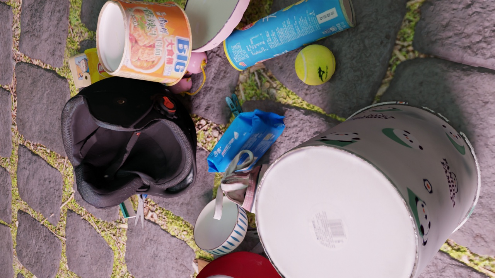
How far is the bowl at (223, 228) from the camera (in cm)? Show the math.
Edges: (225, 196), (225, 254)
Real size ≈ 11.7 cm
Size in pixels = 254 − 196 = 58 px
Focal length ≈ 350 px
Depth = focal length × real size ÷ size in pixels = 350 × 11.7 ÷ 58 = 70.6 cm
